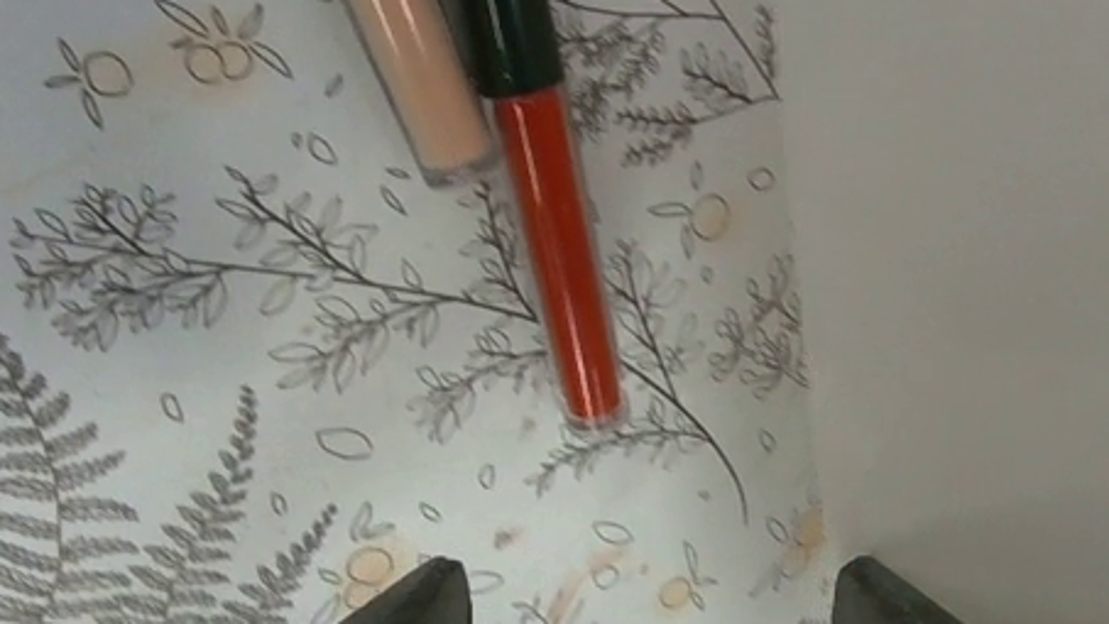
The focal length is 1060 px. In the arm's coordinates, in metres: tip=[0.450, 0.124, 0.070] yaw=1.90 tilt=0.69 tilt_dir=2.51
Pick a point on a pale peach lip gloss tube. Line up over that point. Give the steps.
Pale peach lip gloss tube: pixel (454, 135)
Where the gripper would land: (461, 407)
Error right in the picture ≈ -0.001 m
Error up in the picture ≈ 0.051 m
Picture right, in the arm's axes = (cos(yaw), sin(yaw)) = (cos(1.90), sin(1.90)) = (-0.323, 0.946)
Picture up, in the arm's axes = (-sin(yaw), cos(yaw)) = (-0.946, -0.323)
Move = error right · picture right + error up · picture up = -0.001 · (-0.323, 0.946) + 0.051 · (-0.946, -0.323) = (-0.048, -0.017) m
New position = tip + move = (0.450, 0.124) + (-0.048, -0.017) = (0.402, 0.107) m
Length of the move = √((-0.048)² + (-0.017)²) = 0.051 m
Lined up already (within 0.02 m)? 0.051 ≥ 0.02, so no
